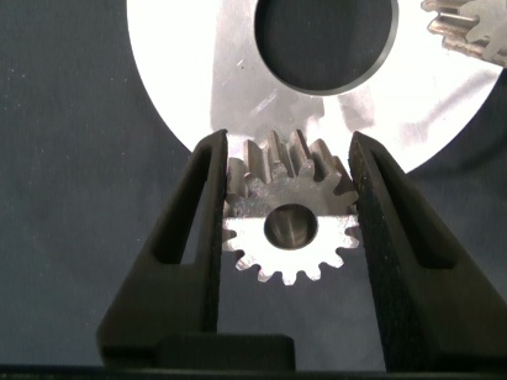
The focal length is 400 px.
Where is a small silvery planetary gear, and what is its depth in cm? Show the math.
Position in the image: (289, 226)
Endpoints: (288, 142), (292, 283)
Span in the image = √((292 - 288)² + (283 - 142)²) = 141 px
Actual span ≈ 4.3 cm
Depth = focal length · actual span / span in the image = 400 · 4.3 / 141 = 12.2 cm
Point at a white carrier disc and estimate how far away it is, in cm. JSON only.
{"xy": [205, 47], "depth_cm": 14.0}
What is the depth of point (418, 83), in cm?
15.1
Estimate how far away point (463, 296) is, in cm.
7.2
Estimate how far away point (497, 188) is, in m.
0.179
